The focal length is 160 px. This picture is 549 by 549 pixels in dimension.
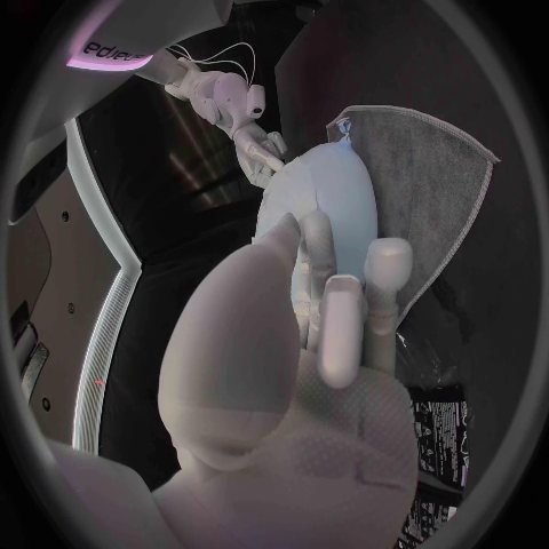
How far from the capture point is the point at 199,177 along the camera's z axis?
97.6 cm

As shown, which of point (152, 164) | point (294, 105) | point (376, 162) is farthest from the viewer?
point (152, 164)

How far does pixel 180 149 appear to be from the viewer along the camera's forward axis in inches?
31.76

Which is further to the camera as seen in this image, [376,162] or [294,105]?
[294,105]

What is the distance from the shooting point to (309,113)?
28.2cm

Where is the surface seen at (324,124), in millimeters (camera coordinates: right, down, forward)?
(95, -241, 243)

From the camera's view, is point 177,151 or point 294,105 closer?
point 294,105

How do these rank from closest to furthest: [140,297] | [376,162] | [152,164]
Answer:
[376,162] → [152,164] → [140,297]

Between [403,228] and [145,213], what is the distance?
1.586 metres

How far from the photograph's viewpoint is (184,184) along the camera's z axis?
980 millimetres

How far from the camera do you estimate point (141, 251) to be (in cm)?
122.8

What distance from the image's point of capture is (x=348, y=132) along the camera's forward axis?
0.178 metres

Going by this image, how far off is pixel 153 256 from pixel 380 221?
71.23 inches

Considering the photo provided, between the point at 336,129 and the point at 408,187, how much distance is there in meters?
0.154

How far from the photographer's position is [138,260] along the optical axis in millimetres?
1251

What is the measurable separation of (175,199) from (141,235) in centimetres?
51.5

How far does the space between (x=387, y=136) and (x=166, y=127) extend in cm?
121.4

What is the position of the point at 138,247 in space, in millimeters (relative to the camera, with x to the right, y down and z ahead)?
(-1386, -231, 1197)

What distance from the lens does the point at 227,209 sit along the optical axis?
47.19 inches

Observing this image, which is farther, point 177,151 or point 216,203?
point 216,203

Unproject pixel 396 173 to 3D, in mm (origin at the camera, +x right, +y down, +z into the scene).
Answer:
(130, -89, 124)

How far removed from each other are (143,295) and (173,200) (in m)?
0.746

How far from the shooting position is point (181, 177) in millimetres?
937
